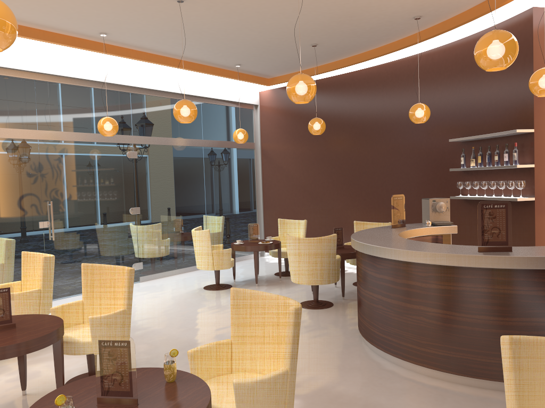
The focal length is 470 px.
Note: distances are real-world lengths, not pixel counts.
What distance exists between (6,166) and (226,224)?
4.49m

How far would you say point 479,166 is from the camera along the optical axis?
676 centimetres

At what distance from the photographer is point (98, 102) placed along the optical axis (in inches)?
311

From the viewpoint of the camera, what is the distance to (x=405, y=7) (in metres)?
6.32

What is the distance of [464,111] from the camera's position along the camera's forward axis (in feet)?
23.5

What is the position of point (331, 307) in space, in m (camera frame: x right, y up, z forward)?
(0.79, -1.40, 6.37)

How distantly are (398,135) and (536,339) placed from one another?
21.7 feet

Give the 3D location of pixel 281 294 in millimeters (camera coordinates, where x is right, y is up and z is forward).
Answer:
(134, -1389, 7225)

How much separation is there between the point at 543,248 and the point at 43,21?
21.3 ft

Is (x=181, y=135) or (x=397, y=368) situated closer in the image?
(x=397, y=368)

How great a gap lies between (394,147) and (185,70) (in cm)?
412

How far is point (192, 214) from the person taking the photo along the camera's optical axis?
9425 millimetres

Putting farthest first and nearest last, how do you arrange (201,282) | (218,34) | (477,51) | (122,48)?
(201,282) > (122,48) > (218,34) > (477,51)

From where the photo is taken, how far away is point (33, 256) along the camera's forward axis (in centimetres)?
555

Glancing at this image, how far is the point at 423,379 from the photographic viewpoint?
4026mm

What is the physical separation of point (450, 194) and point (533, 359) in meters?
5.76

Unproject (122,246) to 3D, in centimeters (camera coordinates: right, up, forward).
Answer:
(-262, -75, 824)

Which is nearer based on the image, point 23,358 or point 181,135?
point 23,358

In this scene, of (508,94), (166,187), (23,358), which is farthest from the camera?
(166,187)

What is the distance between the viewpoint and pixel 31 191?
7.08 metres

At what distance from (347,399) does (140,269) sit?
18.6ft

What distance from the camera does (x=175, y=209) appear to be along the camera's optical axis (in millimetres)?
9106

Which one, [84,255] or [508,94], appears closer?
[508,94]
